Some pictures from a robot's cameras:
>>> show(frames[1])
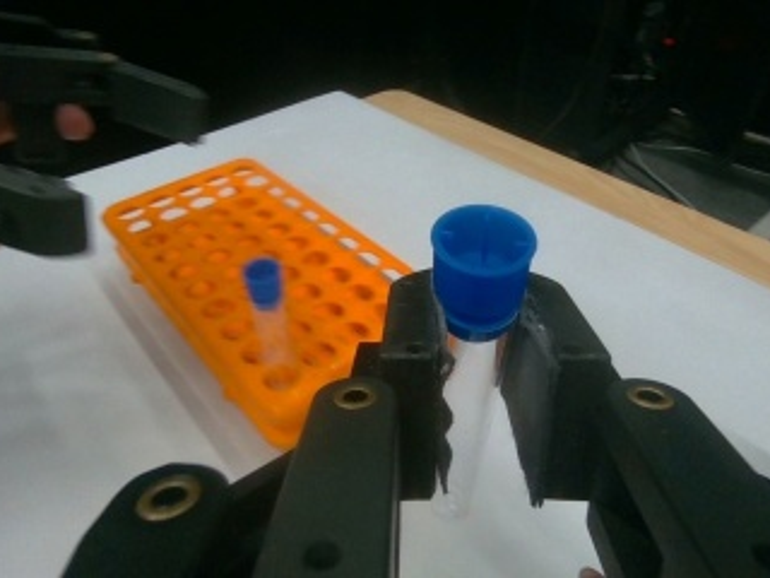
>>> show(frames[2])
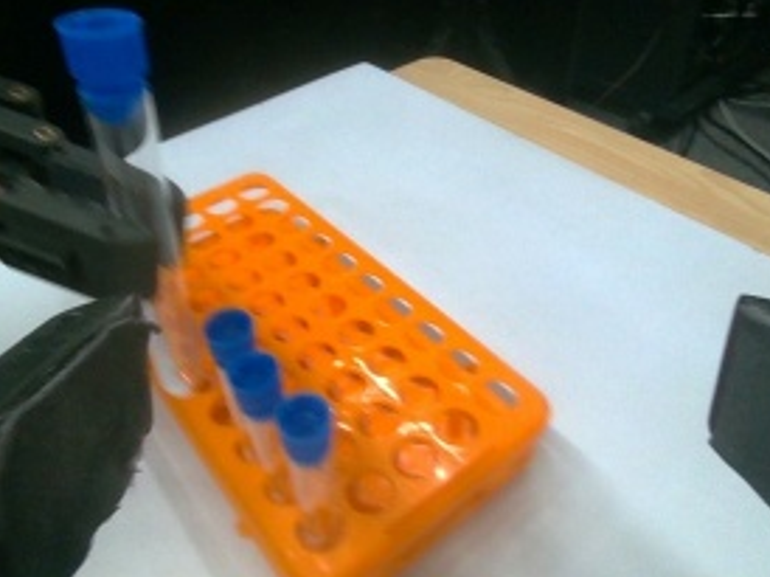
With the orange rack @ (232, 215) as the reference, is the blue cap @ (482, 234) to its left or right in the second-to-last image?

right

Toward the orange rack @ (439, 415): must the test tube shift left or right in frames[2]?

right

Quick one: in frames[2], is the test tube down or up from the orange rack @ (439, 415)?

up

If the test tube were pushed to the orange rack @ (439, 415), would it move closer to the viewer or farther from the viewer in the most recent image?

farther

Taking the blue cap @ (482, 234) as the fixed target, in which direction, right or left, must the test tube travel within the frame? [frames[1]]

right

